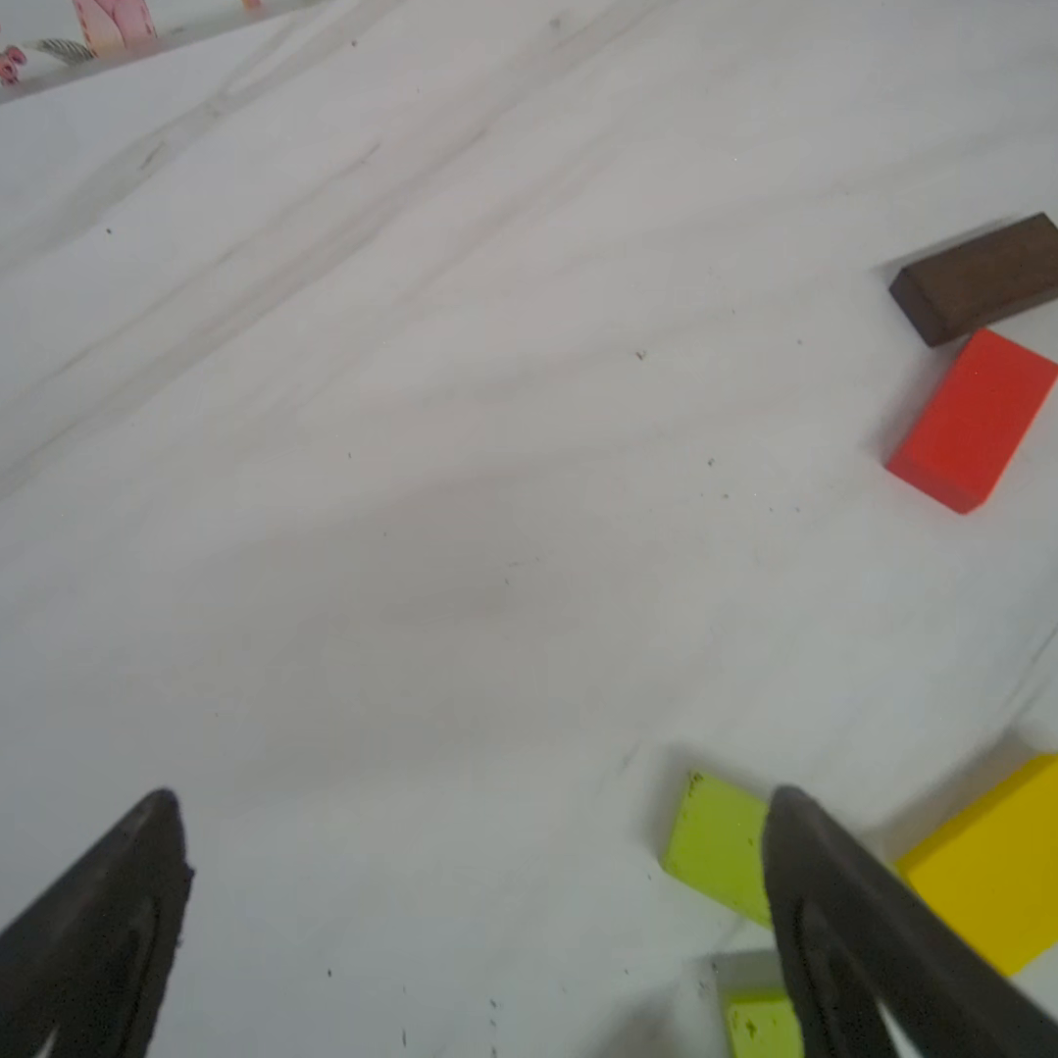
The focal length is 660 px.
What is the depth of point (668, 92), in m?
0.33
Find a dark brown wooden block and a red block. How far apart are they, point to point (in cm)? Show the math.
Dark brown wooden block: pixel (1018, 267), depth: about 25.4 cm
Red block: pixel (952, 455), depth: about 23.2 cm
Gap across the image: about 7.9 cm
Depth gap = 25.4 - 23.2 = 2.2 cm
Straight-line distance = sqrt(gap across the image^2 + depth gap^2) = sqrt(7.9^2 + 2.2^2) = 8.2 cm
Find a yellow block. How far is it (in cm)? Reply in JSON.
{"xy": [1037, 855], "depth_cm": 18.7}
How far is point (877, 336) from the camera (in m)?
0.27
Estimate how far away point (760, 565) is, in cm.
24.1
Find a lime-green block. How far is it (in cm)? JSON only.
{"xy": [711, 855], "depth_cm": 19.7}
